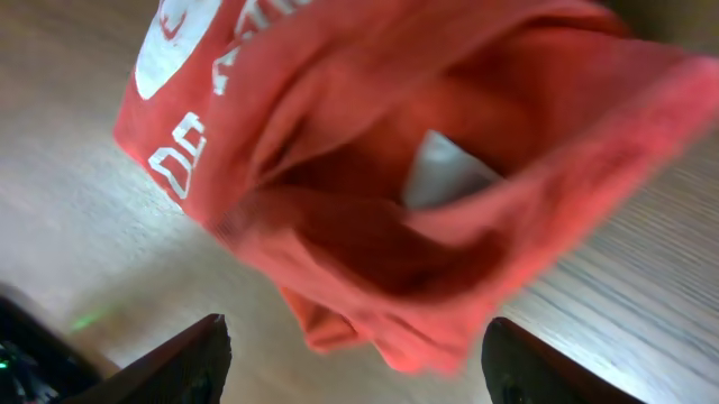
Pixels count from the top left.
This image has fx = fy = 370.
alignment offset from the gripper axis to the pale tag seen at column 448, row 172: right 0.04 m, up 0.02 m
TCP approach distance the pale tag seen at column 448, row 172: 0.07 m
